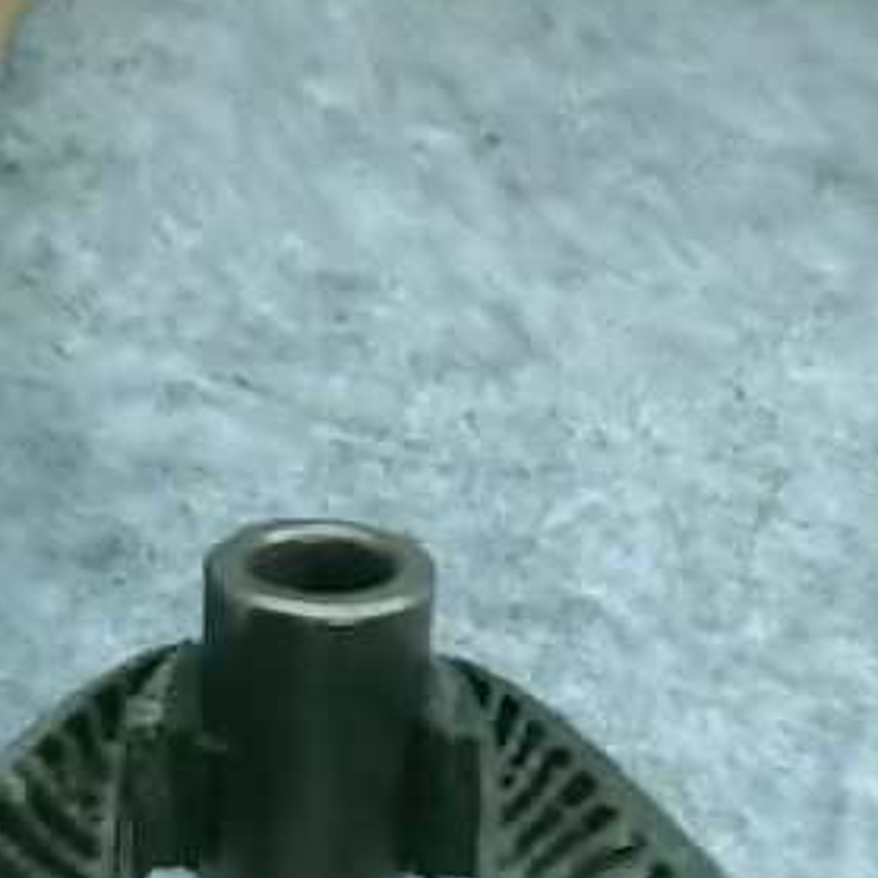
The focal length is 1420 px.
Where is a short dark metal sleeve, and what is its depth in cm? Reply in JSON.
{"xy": [314, 652], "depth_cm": 10.8}
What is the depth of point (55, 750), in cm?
10.7
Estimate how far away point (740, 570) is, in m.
0.196
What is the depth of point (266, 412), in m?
0.202
